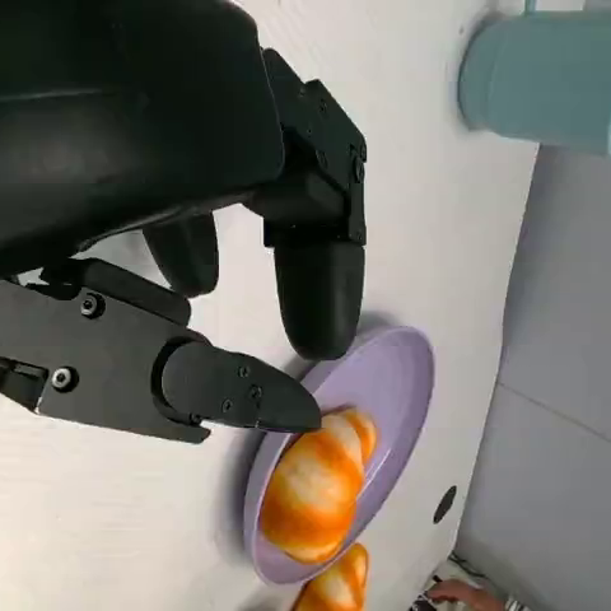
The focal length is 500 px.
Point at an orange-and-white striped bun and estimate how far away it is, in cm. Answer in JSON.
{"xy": [315, 486], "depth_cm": 28.3}
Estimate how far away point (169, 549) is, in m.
0.27
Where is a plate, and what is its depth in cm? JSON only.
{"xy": [385, 374], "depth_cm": 37.3}
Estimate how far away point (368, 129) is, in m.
0.27
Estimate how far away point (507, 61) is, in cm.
27.8
